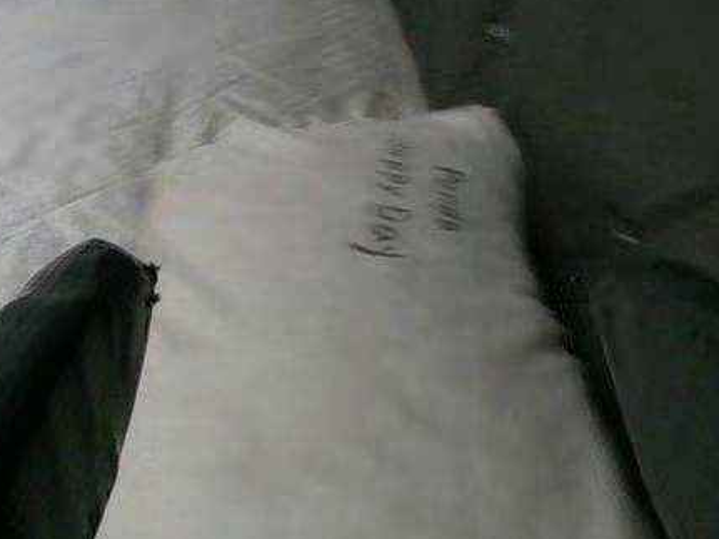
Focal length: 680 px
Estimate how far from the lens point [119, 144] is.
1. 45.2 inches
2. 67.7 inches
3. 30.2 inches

3

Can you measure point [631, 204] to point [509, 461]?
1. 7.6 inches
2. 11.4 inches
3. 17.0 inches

1

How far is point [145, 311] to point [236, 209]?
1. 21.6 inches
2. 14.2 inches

2

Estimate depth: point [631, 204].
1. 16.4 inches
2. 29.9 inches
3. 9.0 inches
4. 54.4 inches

1

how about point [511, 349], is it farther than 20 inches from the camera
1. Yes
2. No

2

